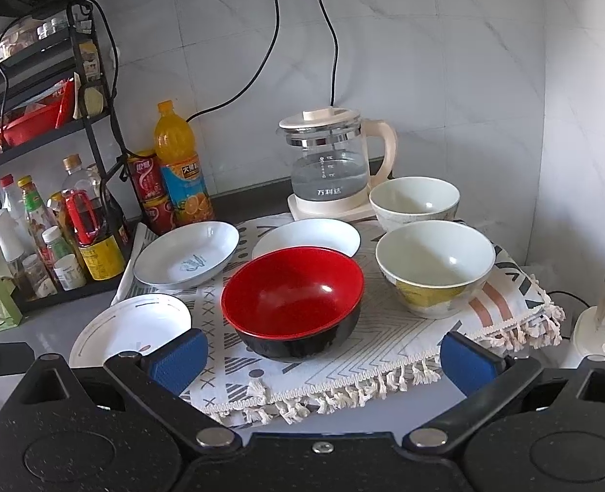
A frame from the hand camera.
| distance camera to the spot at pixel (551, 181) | 95 centimeters |
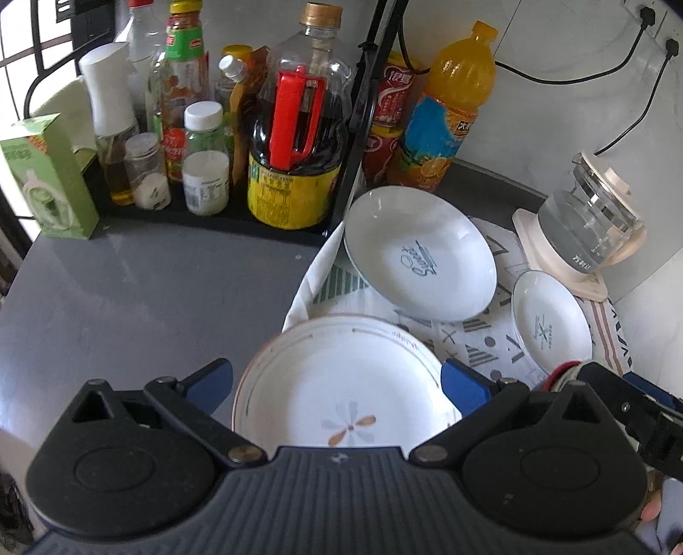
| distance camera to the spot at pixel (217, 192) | 34 centimeters |
